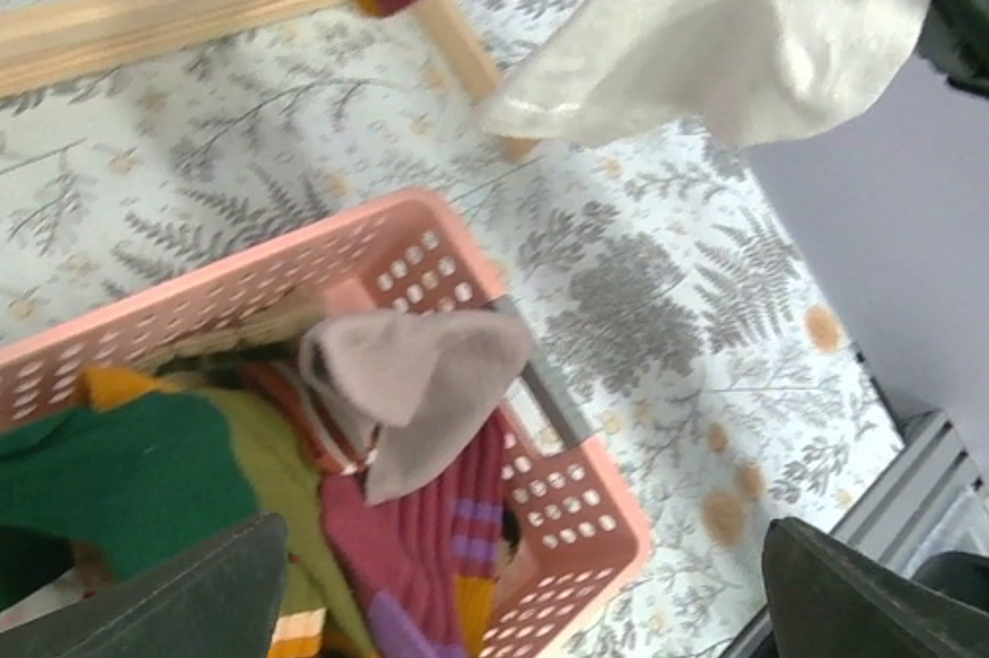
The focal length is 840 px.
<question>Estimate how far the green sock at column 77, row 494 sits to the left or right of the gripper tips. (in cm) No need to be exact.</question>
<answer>left by 12 cm</answer>
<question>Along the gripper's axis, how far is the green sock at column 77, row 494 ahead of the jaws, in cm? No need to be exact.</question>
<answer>4 cm</answer>
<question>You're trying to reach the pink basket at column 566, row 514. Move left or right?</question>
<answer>right</answer>
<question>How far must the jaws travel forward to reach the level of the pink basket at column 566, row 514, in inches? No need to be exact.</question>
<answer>6 in</answer>
